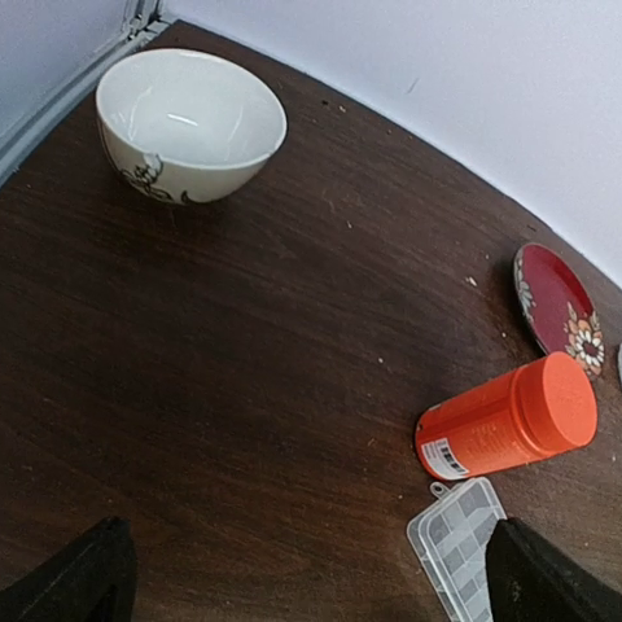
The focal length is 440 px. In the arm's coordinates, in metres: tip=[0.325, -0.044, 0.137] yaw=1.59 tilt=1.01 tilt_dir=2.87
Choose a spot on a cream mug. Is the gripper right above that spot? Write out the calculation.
Cream mug: at (191, 123)
Spot straight below the gripper: (205, 545)
Offset right in the image ≈ -0.052 m
Offset up in the image ≈ 0.253 m
Image right, in the arm's axes = (cos(yaw), sin(yaw)) = (cos(1.59), sin(1.59)) = (-0.019, 1.000)
Image up, in the arm's axes = (-sin(yaw), cos(yaw)) = (-1.000, -0.019)
Move = offset right × image right + offset up × image up = -0.052 × (-0.019, 1.000) + 0.253 × (-1.000, -0.019) = (-0.252, -0.057) m
Target = tip + move = (0.325, -0.044) + (-0.252, -0.057) = (0.073, -0.101) m
Distance to move = √((-0.252)² + (-0.057)²) = 0.258 m
Lined up (within 0.02 m)? 0.258 ≥ 0.02, so no
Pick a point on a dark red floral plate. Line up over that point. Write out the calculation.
Dark red floral plate: at (557, 307)
Spot straight below the gripper: (205, 545)
Offset right in the image ≈ 0.337 m
Offset up in the image ≈ 0.223 m
Image right, in the arm's axes = (cos(yaw), sin(yaw)) = (cos(1.59), sin(1.59)) = (-0.019, 1.000)
Image up, in the arm's axes = (-sin(yaw), cos(yaw)) = (-1.000, -0.019)
Move = offset right × image right + offset up × image up = 0.337 × (-0.019, 1.000) + 0.223 × (-1.000, -0.019) = (-0.229, 0.333) m
Target = tip + move = (0.325, -0.044) + (-0.229, 0.333) = (0.096, 0.289) m
Distance to move = √((-0.229)² + 0.333²) = 0.404 m
Already lined up (within 0.02 m)? 0.404 ≥ 0.02, so no
